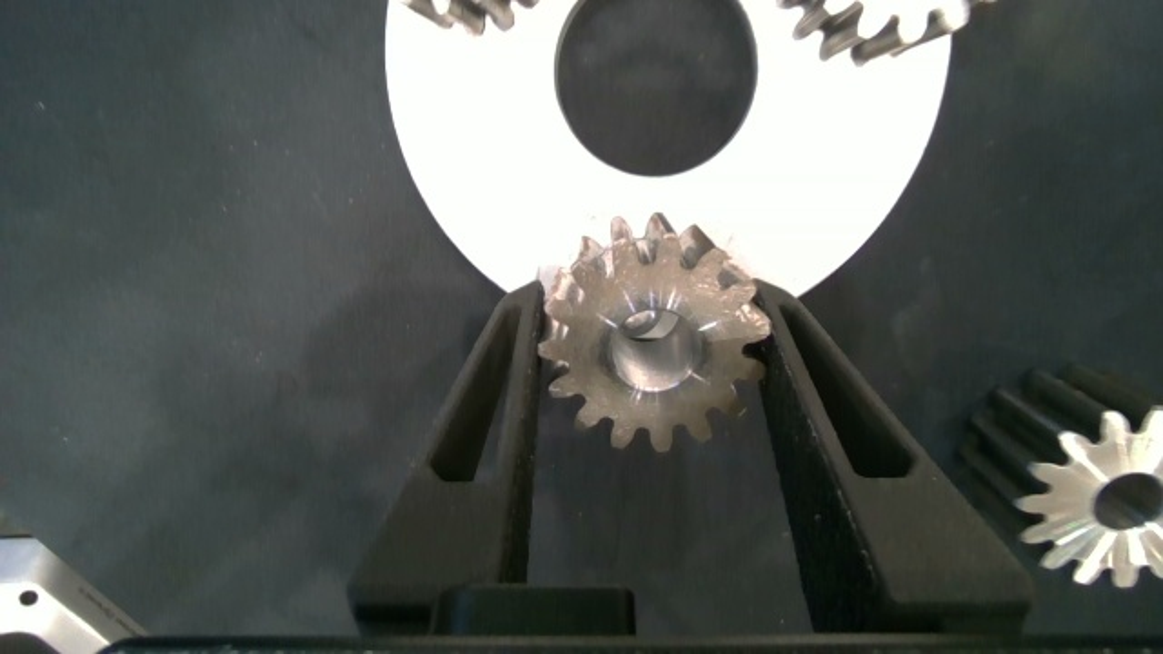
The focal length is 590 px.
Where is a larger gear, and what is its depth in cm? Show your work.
Pixel: (656, 318)
Edges: (578, 260), (716, 408)
Apparent size = √((716 − 578)² + (408 − 260)²) = 202 px
True size ≈ 3.7 cm
Depth = focal length × true size ÷ apparent size = 590 × 3.7 ÷ 202 = 10.8 cm
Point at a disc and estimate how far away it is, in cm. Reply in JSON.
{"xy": [793, 193], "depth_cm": 14.9}
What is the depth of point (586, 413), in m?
0.109
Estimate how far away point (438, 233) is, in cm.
16.7
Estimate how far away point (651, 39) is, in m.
0.146
